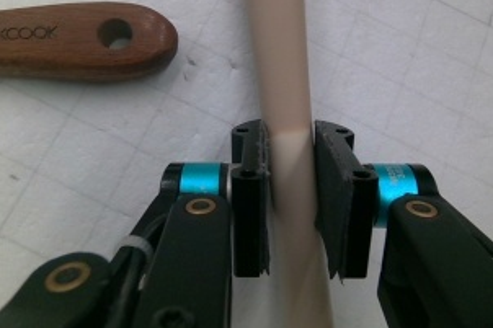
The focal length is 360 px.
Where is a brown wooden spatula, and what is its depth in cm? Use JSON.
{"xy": [77, 41], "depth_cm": 10.2}
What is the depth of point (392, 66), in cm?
12.7
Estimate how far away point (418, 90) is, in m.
0.13
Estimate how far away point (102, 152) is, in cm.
11.0
